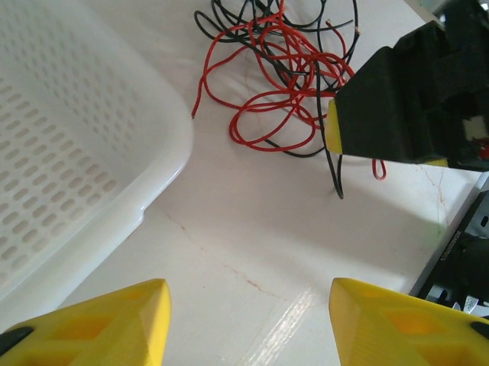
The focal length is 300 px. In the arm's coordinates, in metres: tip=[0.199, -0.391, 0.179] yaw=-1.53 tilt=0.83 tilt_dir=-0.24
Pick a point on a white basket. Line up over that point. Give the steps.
White basket: pixel (95, 131)
Spot straight below the gripper: (192, 291)
Error right in the image ≈ -0.083 m
Error up in the image ≈ 0.117 m
Image right, in the arm's axes = (cos(yaw), sin(yaw)) = (cos(-1.53), sin(-1.53)) = (0.041, -0.999)
Image up, in the arm's axes = (-sin(yaw), cos(yaw)) = (0.999, 0.041)
Move = error right · image right + error up · image up = -0.083 · (0.041, -0.999) + 0.117 · (0.999, 0.041) = (0.113, 0.088) m
Goal = tip + move = (0.199, -0.391) + (0.113, 0.088) = (0.312, -0.303) m
Length of the move = √(0.113² + 0.088²) = 0.143 m
Lined up before the move (within 0.02 m)? 0.143 ≥ 0.02, so no
